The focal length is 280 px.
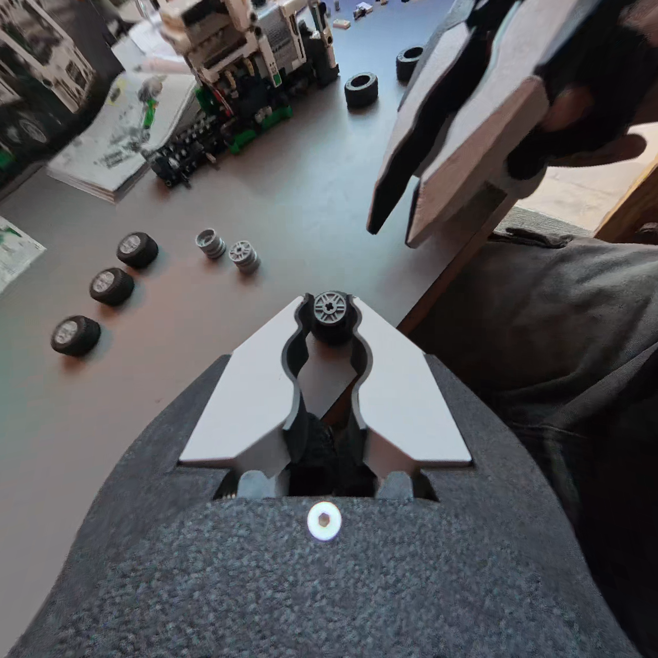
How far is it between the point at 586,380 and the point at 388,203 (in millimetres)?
226

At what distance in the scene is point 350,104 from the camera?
25.3cm

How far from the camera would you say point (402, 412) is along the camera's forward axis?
0.075 metres

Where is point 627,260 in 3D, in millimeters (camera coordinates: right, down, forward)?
(272, -62, 252)

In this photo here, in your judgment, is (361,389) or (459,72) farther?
(459,72)

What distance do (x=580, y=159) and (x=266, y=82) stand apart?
0.259 metres

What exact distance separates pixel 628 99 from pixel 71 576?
216mm

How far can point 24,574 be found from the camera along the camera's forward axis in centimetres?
15.4

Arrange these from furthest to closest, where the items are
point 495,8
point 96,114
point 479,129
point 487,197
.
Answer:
1. point 96,114
2. point 487,197
3. point 495,8
4. point 479,129

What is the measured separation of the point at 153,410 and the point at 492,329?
0.297 meters

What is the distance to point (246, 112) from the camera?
25.4cm

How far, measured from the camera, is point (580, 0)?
0.086 m

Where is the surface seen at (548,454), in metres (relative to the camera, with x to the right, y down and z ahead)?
(0.170, 0.097, 0.214)

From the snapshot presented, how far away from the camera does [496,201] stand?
0.176m

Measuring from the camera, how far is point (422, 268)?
0.169m

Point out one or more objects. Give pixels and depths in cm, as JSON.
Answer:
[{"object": "instruction booklet", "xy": [117, 142], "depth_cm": 33.6}, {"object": "partly built truck model", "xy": [242, 71], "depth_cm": 23.7}, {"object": "black tyre", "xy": [332, 336], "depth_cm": 15.4}, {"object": "grey table", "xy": [303, 213], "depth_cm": 21.6}]

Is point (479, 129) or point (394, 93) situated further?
point (394, 93)

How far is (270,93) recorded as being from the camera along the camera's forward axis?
0.851ft
